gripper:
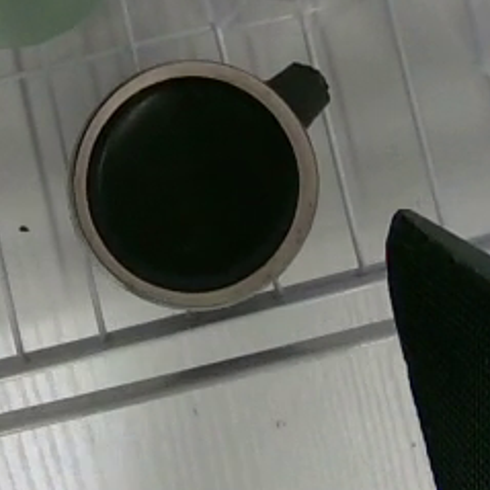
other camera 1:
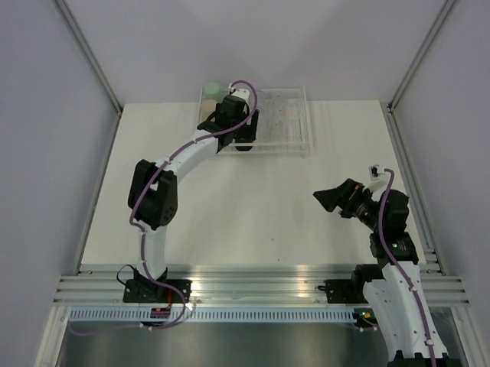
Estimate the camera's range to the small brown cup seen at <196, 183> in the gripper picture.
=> 0.167 metres
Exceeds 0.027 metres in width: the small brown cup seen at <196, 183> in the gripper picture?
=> Yes
